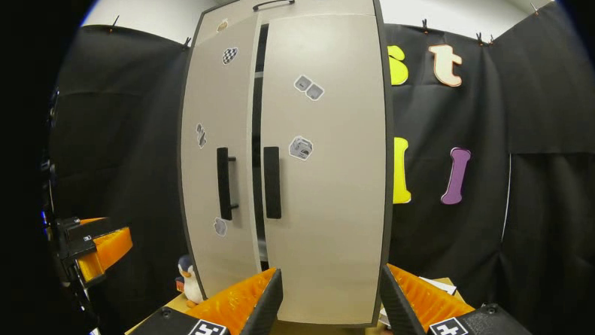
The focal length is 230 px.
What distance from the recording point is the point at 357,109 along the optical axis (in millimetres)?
404

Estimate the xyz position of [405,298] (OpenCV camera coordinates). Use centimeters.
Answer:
(5.4, 7.5, 8.8)

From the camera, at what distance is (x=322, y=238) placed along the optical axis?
41.7 cm

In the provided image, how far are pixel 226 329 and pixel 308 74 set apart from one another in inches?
17.45

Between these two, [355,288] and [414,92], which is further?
[414,92]

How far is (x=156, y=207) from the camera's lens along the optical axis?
3.451ft

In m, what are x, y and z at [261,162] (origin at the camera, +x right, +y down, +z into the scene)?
(-0.066, -0.010, 0.413)

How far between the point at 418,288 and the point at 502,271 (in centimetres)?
129.5

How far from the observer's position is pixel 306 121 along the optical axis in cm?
41.1

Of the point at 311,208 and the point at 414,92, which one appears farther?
the point at 414,92

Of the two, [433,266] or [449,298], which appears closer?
[449,298]

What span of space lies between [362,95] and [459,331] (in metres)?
0.43

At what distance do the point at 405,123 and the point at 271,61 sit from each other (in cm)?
73.6

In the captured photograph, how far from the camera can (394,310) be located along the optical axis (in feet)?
0.30

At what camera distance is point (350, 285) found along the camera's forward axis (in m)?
0.41

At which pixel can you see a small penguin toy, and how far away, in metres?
(189, 280), 0.578 metres

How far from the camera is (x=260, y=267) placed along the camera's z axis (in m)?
0.43

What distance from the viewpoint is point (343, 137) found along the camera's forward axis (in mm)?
408
